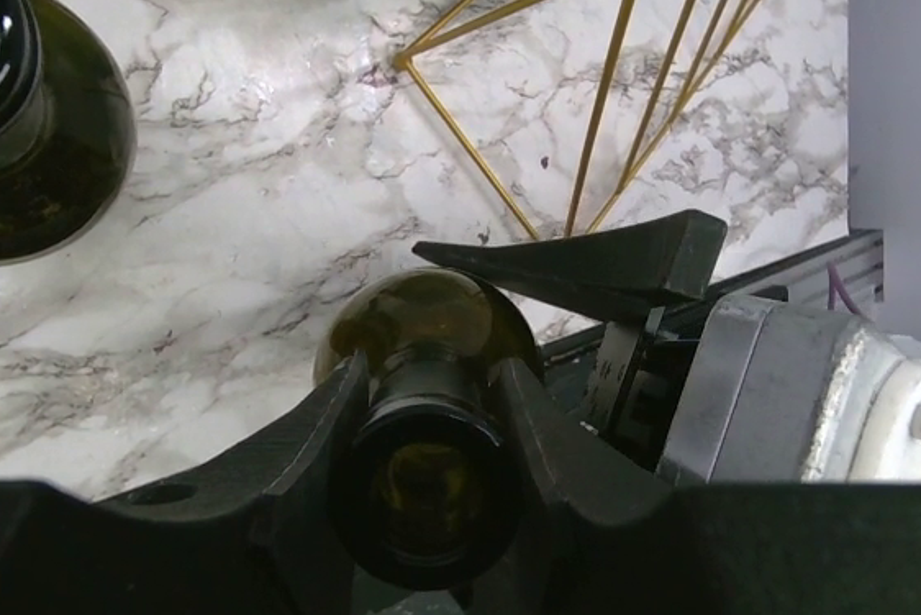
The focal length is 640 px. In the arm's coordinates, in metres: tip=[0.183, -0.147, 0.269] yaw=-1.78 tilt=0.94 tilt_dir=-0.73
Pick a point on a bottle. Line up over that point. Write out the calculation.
Bottle: at (43, 195)
Going straight down, the gripper lands at: (422, 366)
Error right in the picture ≈ -0.074 m
Error up in the picture ≈ 0.041 m
Picture right, in the arm's axes = (cos(yaw), sin(yaw)) = (cos(-1.78), sin(-1.78)) = (-0.208, -0.978)
Picture up, in the arm's axes = (-sin(yaw), cos(yaw)) = (0.978, -0.208)
Move = error right · picture right + error up · picture up = -0.074 · (-0.208, -0.978) + 0.041 · (0.978, -0.208) = (0.055, 0.064) m
New position = tip + move = (0.183, -0.147) + (0.055, 0.064) = (0.238, -0.083) m
Distance to move = √(0.055² + 0.064²) = 0.084 m
Lined up already (within 0.02 m)? 0.084 ≥ 0.02, so no
